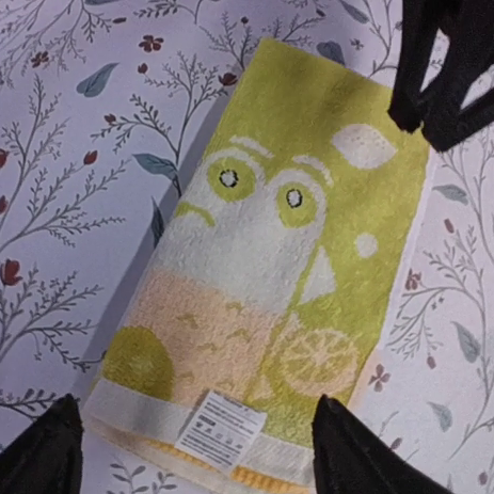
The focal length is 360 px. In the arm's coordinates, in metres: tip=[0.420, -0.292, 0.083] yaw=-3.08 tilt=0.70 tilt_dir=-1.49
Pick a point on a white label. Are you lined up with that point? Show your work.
White label: at (222, 430)
Going straight down, the gripper lands at: (200, 383)
Gap right in the image ≈ 0.010 m
Gap up in the image ≈ -0.024 m
Image right, in the arm's axes = (cos(yaw), sin(yaw)) = (cos(-3.08), sin(-3.08)) = (-0.998, -0.062)
Image up, in the arm's axes = (-sin(yaw), cos(yaw)) = (0.062, -0.998)
Move = gap right × image right + gap up × image up = 0.010 × (-0.998, -0.062) + (-0.024) × (0.062, -0.998) = (-0.011, 0.023) m
Goal = tip + move = (0.420, -0.292) + (-0.011, 0.023) = (0.409, -0.269) m
Distance to move = √((-0.011)² + 0.023²) = 0.025 m
Lined up (within 0.02 m)? 0.025 ≥ 0.02, so no
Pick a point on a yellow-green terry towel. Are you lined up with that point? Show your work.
Yellow-green terry towel: at (259, 305)
Going straight down, the gripper lands at: (200, 383)
Gap right in the image ≈ 0.027 m
Gap up in the image ≈ 0.036 m
Image right, in the arm's axes = (cos(yaw), sin(yaw)) = (cos(-3.08), sin(-3.08)) = (-0.998, -0.062)
Image up, in the arm's axes = (-sin(yaw), cos(yaw)) = (0.062, -0.998)
Move = gap right × image right + gap up × image up = 0.027 × (-0.998, -0.062) + 0.036 × (0.062, -0.998) = (-0.025, -0.038) m
Goal = tip + move = (0.420, -0.292) + (-0.025, -0.038) = (0.395, -0.330) m
Distance to move = √((-0.025)² + (-0.038)²) = 0.045 m
Lined up (within 0.02 m)? 0.045 ≥ 0.02, so no
